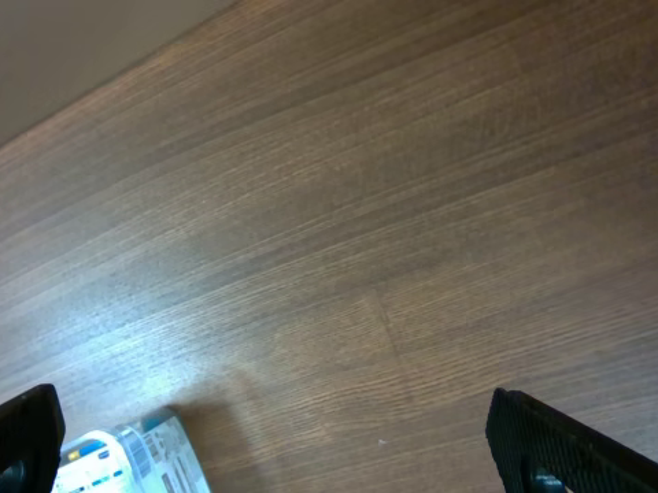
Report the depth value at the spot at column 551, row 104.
Along the camera's viewing axis, the spot at column 551, row 104 is 34.9 centimetres out.

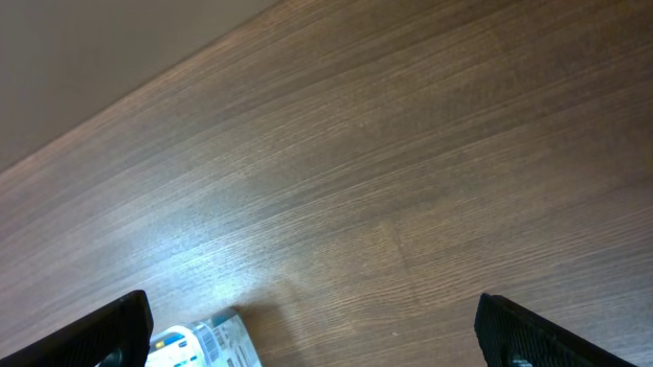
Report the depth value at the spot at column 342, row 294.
Along the camera's viewing axis, the spot at column 342, row 294 is 36.7 centimetres out.

